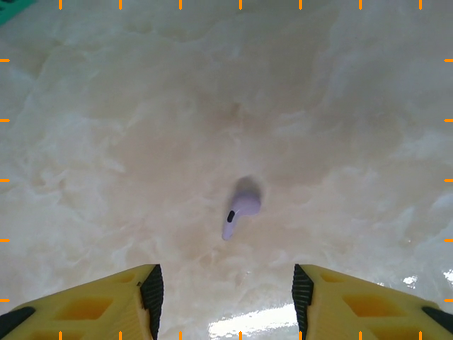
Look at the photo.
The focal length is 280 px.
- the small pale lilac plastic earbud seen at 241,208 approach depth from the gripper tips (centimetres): 6.7
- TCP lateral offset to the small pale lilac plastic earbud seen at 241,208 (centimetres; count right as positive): 0.8
